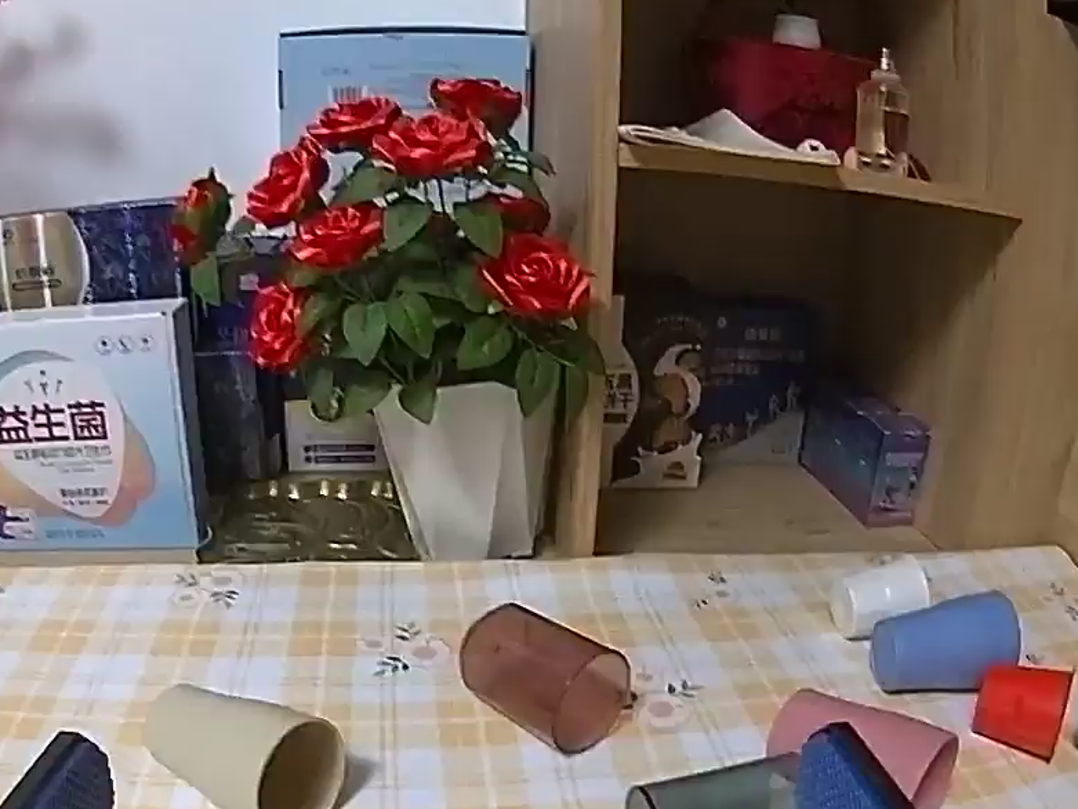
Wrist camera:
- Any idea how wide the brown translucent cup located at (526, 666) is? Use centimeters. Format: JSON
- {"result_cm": 6.8}
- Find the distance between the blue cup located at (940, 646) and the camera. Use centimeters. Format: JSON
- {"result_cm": 52.6}
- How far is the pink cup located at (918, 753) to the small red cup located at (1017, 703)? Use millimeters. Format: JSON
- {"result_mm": 147}
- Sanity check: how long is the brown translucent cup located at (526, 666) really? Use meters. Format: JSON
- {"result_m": 0.112}
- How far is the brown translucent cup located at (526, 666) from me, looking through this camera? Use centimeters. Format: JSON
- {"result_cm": 50.7}
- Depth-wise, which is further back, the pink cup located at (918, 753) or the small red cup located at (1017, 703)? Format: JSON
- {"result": "small red cup"}
